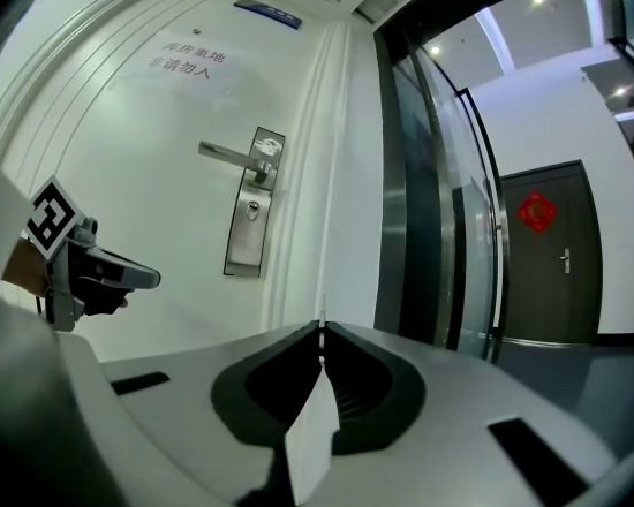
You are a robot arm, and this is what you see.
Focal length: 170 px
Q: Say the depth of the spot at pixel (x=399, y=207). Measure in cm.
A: 44.2cm
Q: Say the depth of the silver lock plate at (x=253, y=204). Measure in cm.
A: 32.9cm
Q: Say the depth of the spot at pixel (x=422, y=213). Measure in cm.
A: 44.7cm
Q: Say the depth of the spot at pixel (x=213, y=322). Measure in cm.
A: 29.9cm
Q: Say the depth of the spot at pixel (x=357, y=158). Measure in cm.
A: 43.8cm
